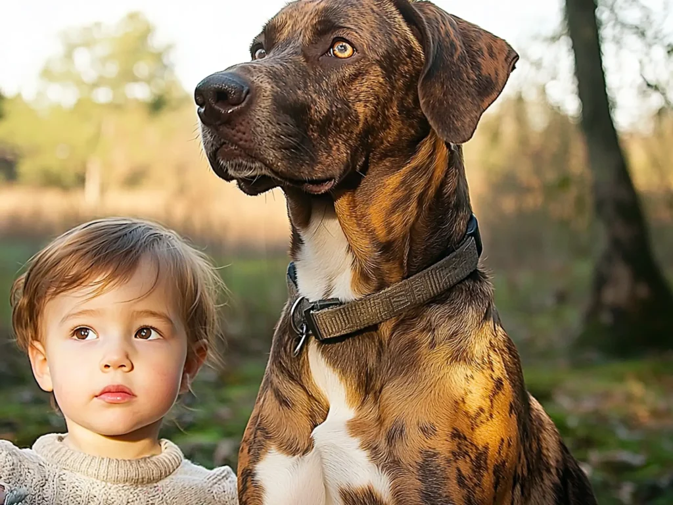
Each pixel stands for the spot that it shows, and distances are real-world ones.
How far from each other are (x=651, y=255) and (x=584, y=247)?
7.21 feet

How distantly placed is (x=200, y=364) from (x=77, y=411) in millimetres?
511

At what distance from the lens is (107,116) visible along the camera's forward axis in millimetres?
8859

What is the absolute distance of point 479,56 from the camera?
2457mm

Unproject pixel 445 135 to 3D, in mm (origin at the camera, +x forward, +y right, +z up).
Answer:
(2363, 308, 329)

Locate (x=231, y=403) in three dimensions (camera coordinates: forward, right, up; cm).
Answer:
(620, -77, -111)

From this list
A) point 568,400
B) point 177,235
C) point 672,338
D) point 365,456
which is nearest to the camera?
point 365,456

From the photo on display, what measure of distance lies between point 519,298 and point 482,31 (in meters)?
8.22

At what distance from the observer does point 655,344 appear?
7980 millimetres

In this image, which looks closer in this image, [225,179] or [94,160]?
[225,179]

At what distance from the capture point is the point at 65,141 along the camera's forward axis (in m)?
8.30

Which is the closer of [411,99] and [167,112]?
[411,99]

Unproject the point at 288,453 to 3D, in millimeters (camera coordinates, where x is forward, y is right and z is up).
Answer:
(2375, -137, -569)

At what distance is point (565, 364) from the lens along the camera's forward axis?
821 cm

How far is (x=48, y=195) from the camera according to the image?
7.57 meters

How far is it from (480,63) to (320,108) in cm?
49

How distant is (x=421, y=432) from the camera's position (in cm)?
226

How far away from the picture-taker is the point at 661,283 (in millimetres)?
8094

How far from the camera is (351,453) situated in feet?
7.50

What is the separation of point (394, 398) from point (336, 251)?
510 millimetres

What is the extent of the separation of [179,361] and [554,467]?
123 cm

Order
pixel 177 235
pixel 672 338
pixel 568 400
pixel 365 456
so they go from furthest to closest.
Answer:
1. pixel 672 338
2. pixel 568 400
3. pixel 177 235
4. pixel 365 456

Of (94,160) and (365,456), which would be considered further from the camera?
(94,160)
